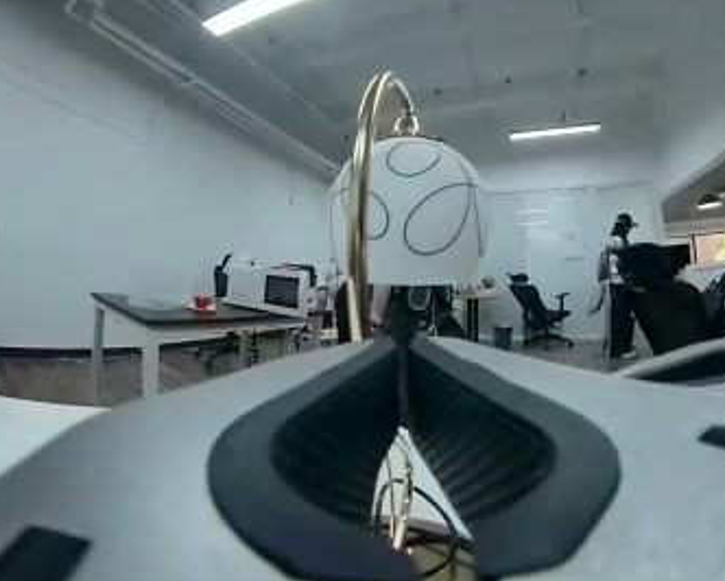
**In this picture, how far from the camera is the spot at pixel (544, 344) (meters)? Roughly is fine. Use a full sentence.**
The distance from the camera to the spot at pixel (544, 344) is 4.40 meters.

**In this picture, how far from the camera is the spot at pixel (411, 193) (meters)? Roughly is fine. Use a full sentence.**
The distance from the camera to the spot at pixel (411, 193) is 0.20 meters.

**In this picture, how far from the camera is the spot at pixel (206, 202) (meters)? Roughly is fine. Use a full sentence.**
The distance from the camera to the spot at pixel (206, 202) is 3.70 meters.

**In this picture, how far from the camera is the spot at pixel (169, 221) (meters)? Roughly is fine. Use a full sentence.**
The distance from the camera to the spot at pixel (169, 221) is 3.34 meters.

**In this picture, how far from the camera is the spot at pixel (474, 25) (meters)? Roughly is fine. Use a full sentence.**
The distance from the camera to the spot at pixel (474, 25) is 2.65 meters.

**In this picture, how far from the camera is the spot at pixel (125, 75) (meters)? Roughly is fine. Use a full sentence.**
The distance from the camera to the spot at pixel (125, 75) is 2.49 meters.

